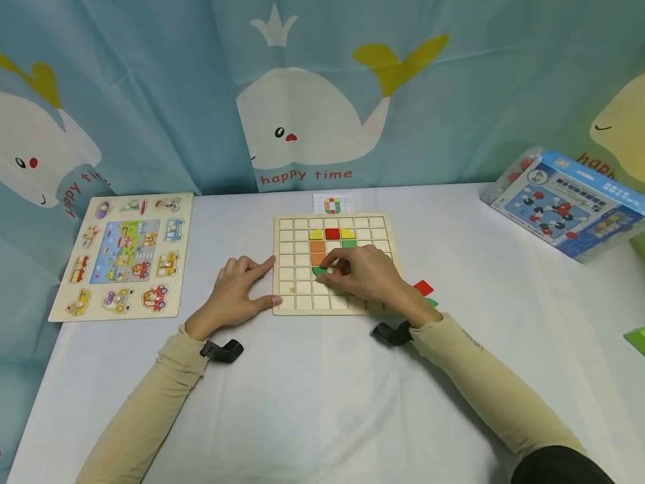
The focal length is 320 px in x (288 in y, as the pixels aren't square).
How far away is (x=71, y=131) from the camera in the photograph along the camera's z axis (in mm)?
492

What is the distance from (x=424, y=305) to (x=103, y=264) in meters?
0.556

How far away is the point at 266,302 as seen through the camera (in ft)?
1.707

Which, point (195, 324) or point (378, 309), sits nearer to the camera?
point (195, 324)

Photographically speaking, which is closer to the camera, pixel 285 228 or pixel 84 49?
pixel 84 49

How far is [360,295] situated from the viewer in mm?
493

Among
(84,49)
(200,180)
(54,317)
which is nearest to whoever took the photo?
(84,49)

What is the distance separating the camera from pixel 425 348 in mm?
458

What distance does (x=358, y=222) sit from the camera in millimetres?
640

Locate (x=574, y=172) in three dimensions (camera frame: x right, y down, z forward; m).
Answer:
(0.385, -0.119, 0.559)

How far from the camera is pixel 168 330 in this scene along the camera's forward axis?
513 mm

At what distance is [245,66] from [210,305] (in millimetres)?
373

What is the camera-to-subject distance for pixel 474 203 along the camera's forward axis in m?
0.692

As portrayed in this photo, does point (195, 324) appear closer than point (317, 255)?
Yes

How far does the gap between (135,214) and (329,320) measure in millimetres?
457

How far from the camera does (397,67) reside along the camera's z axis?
1.439ft

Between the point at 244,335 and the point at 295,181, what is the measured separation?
13.95 inches

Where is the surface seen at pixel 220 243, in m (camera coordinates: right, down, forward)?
(-0.195, 0.003, 0.593)

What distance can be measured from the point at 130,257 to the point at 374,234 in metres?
0.469

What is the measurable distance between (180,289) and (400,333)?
370mm

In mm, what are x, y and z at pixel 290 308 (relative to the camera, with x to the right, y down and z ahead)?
(-54, 124, 535)

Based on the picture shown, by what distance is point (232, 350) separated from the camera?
0.464m

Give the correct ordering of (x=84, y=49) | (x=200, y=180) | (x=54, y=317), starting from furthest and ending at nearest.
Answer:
(x=200, y=180) > (x=54, y=317) > (x=84, y=49)
